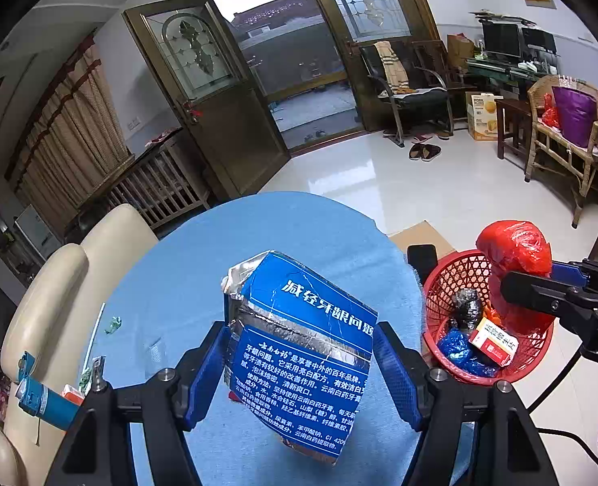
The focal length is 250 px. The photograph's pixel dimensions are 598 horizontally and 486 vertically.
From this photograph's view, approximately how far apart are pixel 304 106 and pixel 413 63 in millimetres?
1347

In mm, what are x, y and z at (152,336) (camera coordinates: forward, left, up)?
(427, 309, -191)

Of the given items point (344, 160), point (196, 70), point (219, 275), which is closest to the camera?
point (219, 275)

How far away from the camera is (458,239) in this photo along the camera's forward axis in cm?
105.7

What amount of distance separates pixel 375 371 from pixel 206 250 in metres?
0.485

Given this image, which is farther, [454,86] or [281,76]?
[281,76]

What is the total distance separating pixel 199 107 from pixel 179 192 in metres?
0.795

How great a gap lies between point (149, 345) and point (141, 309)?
0.143 metres

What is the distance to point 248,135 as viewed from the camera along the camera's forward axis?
2.080 m

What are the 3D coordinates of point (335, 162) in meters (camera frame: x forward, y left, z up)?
(2.153, -0.329, 0.729)

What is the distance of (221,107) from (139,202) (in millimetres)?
1183

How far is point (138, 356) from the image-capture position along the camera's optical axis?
0.399 metres

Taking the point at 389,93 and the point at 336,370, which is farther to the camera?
the point at 389,93

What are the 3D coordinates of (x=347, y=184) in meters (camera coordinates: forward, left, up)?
(1.803, -0.360, 0.443)

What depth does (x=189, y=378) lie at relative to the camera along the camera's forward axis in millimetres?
68

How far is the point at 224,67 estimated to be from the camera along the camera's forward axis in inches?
67.81

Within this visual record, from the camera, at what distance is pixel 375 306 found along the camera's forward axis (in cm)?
31.2

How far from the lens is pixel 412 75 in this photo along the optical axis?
1.861 meters

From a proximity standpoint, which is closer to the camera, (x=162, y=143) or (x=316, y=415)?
(x=316, y=415)

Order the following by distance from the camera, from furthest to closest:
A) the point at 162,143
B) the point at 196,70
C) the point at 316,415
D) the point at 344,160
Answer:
the point at 344,160 > the point at 162,143 > the point at 196,70 > the point at 316,415

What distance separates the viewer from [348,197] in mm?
1665

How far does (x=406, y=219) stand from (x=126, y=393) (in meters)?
1.424

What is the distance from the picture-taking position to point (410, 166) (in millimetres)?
1686
